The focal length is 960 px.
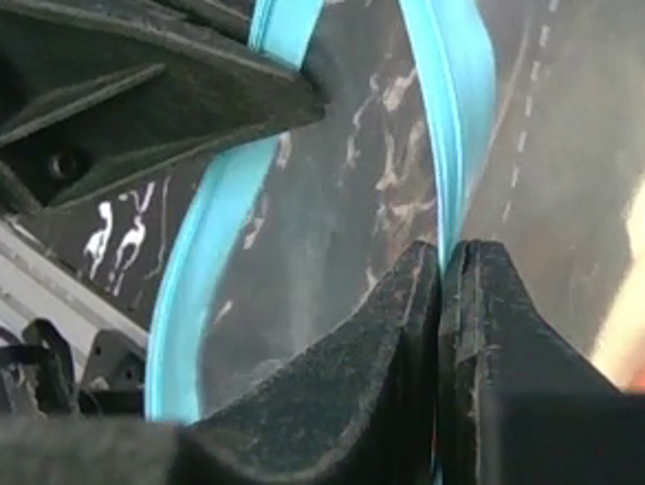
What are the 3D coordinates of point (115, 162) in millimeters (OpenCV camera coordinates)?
(-48, -20, 238)

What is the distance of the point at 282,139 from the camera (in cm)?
21.8

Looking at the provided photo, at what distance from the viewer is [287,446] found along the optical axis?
7.7 centimetres

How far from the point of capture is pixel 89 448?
37 millimetres

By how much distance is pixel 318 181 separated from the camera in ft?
0.70

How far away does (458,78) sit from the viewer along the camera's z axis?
0.15 meters

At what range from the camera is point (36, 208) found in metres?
0.24

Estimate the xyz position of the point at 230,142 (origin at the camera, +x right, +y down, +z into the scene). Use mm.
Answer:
(-20, -23, 219)

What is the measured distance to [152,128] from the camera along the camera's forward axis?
228 millimetres

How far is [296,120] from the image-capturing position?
210mm

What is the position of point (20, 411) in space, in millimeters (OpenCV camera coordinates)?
(-148, 83, 526)

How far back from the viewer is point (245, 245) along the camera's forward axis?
0.711 ft

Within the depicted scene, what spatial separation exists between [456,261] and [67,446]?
0.333 ft
